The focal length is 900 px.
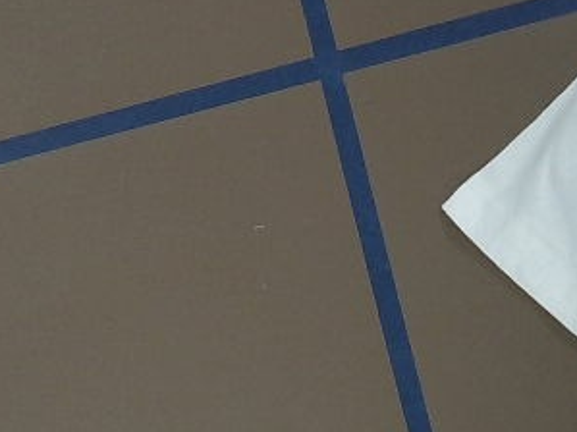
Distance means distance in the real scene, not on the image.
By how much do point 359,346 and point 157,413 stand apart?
0.09 metres

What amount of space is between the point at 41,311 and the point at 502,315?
201mm

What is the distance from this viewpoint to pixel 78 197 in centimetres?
39.6

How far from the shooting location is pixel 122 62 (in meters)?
0.39

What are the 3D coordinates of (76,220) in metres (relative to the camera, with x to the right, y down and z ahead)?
(-0.093, 0.002, 0.396)

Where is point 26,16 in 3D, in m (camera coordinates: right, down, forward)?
(-0.114, -0.087, 0.398)

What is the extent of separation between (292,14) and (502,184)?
0.377ft

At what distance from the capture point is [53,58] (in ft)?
1.30

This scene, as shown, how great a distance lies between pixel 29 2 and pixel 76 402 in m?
0.18

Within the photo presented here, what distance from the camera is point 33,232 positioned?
15.67 inches

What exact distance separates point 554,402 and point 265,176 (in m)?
0.16

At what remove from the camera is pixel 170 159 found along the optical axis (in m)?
0.39

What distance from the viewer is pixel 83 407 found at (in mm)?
397

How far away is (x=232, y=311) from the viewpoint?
15.33 inches

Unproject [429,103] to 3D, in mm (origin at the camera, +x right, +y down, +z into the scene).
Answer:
(60, -48, 381)

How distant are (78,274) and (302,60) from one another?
0.443 ft

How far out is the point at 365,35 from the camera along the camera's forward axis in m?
0.38

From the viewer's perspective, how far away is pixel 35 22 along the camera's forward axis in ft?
1.30
